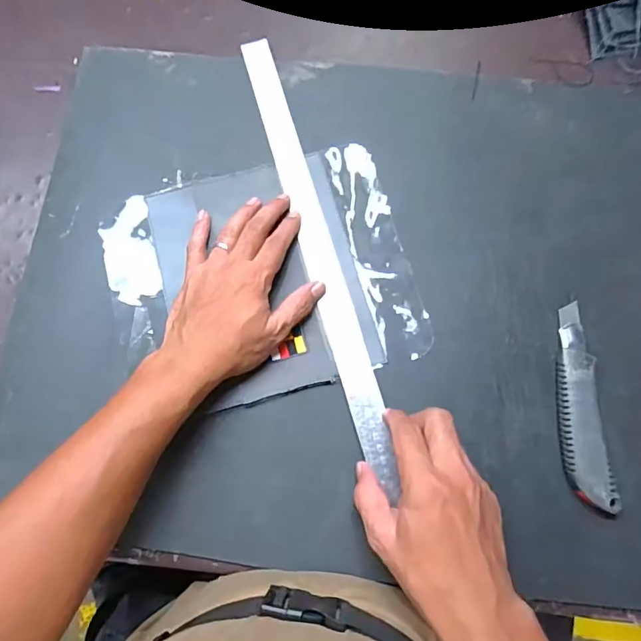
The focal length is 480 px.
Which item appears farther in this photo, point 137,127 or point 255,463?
point 137,127

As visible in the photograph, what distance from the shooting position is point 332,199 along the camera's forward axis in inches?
17.88

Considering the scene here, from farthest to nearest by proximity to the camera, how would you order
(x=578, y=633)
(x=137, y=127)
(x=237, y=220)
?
(x=578, y=633)
(x=137, y=127)
(x=237, y=220)

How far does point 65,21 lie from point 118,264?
0.290 meters

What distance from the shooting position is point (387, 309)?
0.428 metres

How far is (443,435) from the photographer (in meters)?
0.342

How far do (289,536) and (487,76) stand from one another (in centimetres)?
47.9

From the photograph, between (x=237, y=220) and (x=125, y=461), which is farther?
(x=237, y=220)

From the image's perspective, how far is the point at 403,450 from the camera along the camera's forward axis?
1.091 ft

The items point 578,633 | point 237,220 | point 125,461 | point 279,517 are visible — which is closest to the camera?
point 125,461

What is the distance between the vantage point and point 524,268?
0.432 meters

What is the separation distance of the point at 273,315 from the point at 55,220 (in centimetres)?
24.4

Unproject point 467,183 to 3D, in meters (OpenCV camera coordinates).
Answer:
(0.141, -0.131, 0.454)

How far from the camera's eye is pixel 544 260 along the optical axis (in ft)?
1.423

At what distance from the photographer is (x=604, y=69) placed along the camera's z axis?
492 mm

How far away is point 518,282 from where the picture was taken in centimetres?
42.8

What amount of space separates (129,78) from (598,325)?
1.691 feet

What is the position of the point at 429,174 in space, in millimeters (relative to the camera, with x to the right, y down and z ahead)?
(106, -142, 461)

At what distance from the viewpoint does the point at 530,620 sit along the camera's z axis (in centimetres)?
29.9

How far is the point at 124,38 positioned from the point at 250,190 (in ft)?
0.771

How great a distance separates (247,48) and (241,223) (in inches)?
8.28

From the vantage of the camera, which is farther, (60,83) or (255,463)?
(60,83)

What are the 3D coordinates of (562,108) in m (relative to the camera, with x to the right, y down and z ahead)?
(0.243, -0.213, 0.478)
